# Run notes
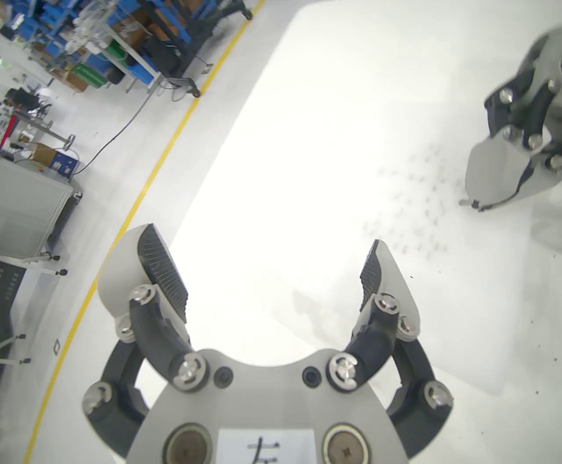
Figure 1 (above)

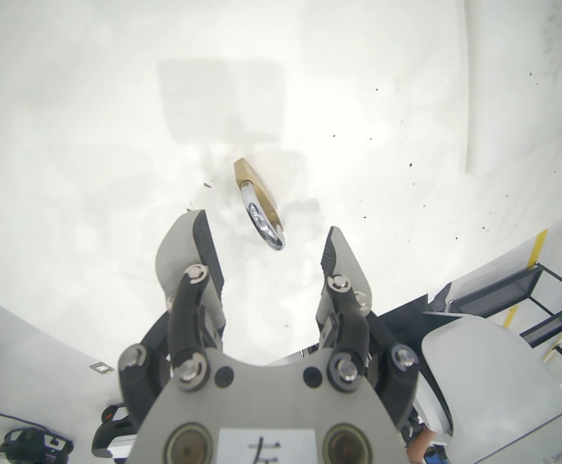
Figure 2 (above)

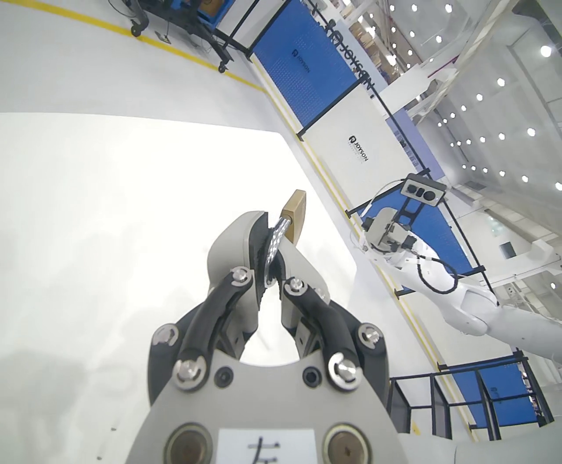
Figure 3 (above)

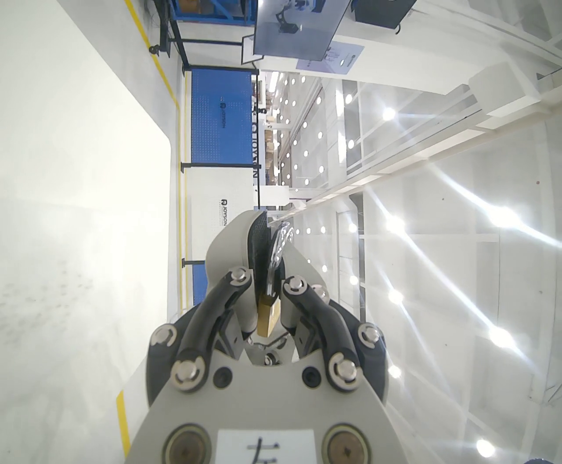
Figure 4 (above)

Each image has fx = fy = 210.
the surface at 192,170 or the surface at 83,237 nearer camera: the surface at 83,237
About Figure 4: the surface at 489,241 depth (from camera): 463.0 cm
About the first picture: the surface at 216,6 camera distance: 207.5 cm
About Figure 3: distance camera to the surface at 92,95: 101.2 cm
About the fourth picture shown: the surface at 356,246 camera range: 748.2 cm
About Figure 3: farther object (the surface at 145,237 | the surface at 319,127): the surface at 319,127
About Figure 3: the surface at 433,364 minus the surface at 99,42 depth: 221.0 cm
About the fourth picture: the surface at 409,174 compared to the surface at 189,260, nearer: the surface at 189,260
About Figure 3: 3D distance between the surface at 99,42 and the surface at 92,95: 52.3 cm
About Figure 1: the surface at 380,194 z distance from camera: 26.6 cm
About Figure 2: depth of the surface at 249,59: 11.0 cm
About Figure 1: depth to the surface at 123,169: 206.8 cm
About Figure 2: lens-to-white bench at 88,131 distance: 11.4 cm
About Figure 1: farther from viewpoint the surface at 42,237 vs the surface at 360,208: the surface at 42,237
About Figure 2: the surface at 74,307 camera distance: 18.3 cm
